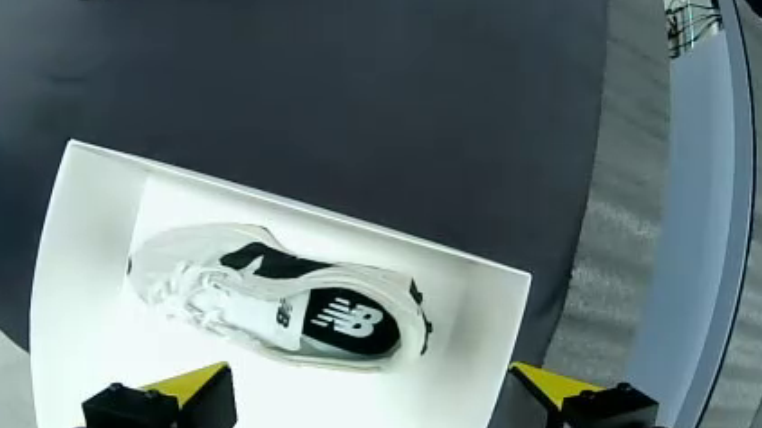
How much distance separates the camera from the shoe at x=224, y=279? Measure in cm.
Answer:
It's roughly 29.0 cm from the lens.
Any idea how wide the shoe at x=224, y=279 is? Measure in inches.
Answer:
Close to 3.3 in.
